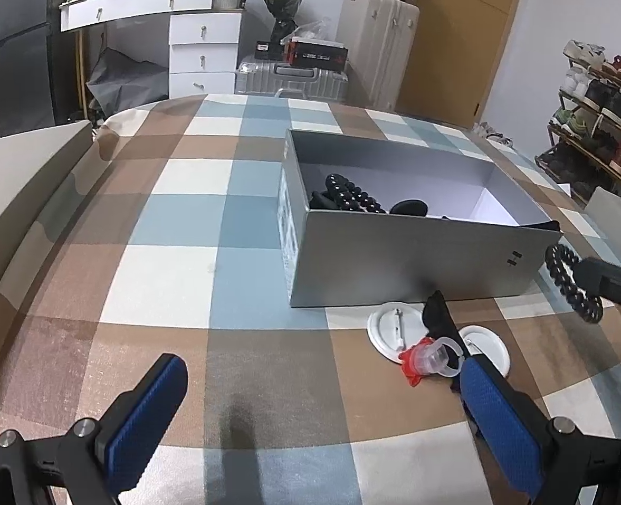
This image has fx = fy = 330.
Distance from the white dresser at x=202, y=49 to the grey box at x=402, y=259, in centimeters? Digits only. 159.4
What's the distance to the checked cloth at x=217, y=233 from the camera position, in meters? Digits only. 0.219
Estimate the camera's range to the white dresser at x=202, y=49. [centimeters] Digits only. 128.1
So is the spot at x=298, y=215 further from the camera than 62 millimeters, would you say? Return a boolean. True
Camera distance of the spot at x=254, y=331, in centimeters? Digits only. 16.5
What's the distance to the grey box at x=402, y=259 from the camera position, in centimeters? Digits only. 16.7
